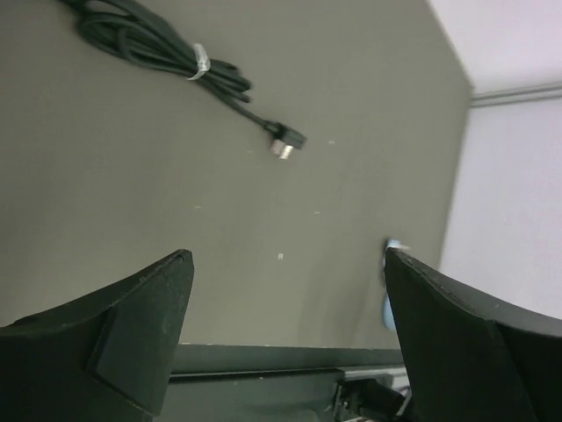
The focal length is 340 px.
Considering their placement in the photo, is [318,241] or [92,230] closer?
[92,230]

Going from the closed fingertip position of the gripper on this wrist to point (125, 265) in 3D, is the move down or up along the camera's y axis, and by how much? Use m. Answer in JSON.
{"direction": "down", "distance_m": 0.030}

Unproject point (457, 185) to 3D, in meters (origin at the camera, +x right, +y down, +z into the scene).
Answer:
(0.453, -0.070, 0.900)

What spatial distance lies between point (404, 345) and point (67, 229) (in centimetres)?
27.5

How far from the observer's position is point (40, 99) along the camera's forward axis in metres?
0.259

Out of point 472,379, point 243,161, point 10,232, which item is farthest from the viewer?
point 243,161

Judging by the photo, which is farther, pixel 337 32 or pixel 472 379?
pixel 337 32

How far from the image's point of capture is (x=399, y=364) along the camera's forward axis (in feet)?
2.476

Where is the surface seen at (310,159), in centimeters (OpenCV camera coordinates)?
(3.5, -7.3, 48.1)

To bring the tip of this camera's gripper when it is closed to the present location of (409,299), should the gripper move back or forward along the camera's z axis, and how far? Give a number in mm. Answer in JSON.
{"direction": "back", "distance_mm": 33}

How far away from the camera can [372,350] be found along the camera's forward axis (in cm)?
66.6

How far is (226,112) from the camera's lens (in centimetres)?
37.7

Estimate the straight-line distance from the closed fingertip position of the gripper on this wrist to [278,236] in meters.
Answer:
0.302

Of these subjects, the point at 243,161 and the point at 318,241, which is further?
the point at 318,241

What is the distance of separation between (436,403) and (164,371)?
0.086m

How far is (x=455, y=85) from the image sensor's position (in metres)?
0.831

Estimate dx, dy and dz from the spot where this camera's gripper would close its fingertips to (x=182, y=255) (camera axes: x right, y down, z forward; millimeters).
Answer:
(-42, -2, -14)

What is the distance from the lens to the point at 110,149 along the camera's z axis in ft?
0.973

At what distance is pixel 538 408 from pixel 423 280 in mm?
46

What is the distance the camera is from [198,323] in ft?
1.231

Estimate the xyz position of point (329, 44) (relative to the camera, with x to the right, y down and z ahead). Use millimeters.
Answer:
(63, -239, 488)

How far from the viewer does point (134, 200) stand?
12.44 inches

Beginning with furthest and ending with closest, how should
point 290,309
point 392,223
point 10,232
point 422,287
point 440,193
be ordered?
point 440,193
point 392,223
point 290,309
point 10,232
point 422,287

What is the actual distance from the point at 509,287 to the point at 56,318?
0.916 meters

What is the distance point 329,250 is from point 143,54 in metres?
0.362

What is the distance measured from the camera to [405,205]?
2.281 ft

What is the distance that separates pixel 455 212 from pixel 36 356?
980mm
